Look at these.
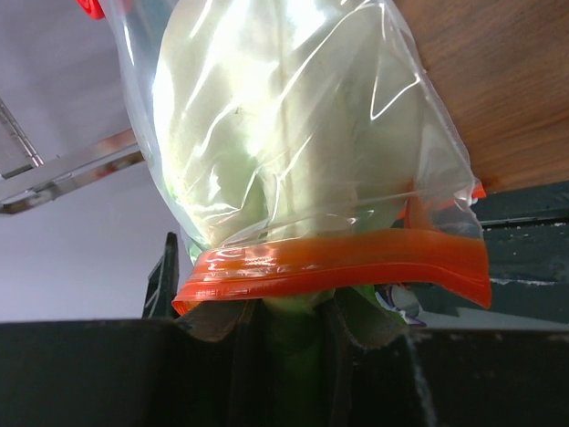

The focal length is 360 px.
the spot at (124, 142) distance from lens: 46.2 centimeters
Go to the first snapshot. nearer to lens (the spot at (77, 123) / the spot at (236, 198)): the spot at (236, 198)
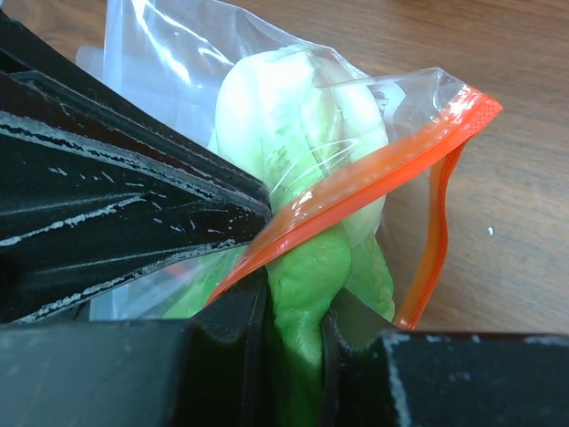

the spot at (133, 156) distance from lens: 8.2 centimeters
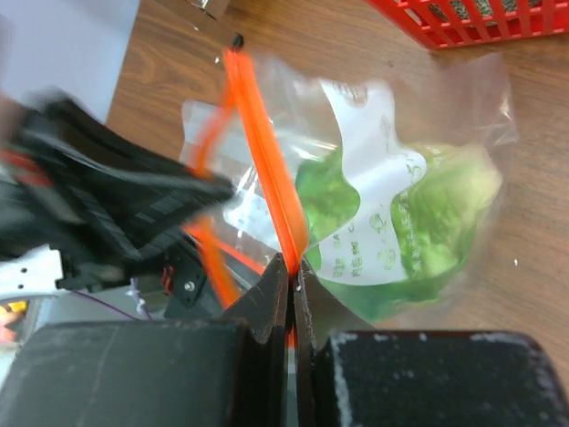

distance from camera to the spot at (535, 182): 29.6 centimeters
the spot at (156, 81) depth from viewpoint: 57.8 centimeters
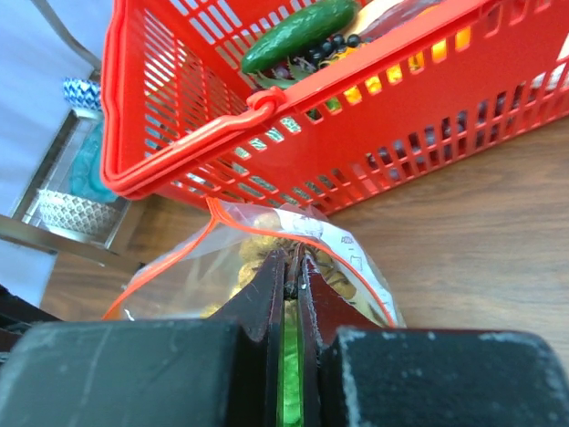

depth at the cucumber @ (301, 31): 45.3 centimeters
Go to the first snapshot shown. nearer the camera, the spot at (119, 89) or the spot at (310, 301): the spot at (310, 301)
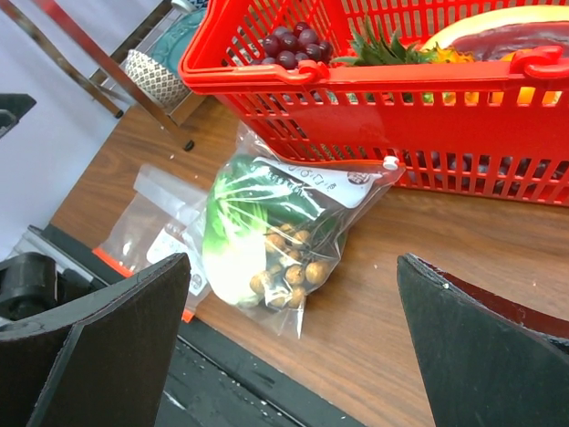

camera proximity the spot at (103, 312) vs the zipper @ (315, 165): the spot at (103, 312)
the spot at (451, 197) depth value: 43.1 centimeters
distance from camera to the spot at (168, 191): 63.7 centimeters
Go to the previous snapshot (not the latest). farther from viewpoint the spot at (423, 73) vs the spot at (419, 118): the spot at (419, 118)
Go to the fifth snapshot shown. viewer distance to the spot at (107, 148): 77.9 centimeters
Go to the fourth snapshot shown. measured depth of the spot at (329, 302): 9.1 centimeters
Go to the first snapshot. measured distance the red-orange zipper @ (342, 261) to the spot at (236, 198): 3.8 centimeters
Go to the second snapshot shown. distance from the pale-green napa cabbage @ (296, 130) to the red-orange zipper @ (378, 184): 3.3 centimeters
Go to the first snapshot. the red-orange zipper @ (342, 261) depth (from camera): 9.3 centimeters
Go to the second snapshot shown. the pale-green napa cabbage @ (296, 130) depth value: 11.7 centimeters
